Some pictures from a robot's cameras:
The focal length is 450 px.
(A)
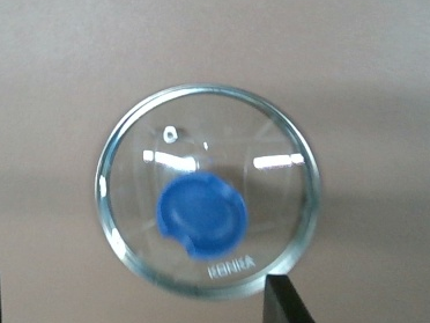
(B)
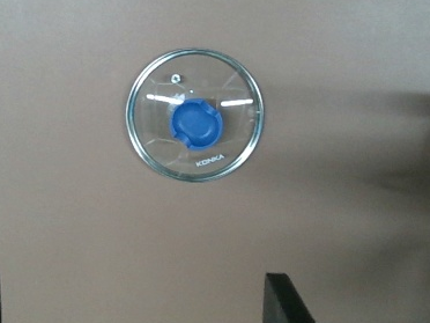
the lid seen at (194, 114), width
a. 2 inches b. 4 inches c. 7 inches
c

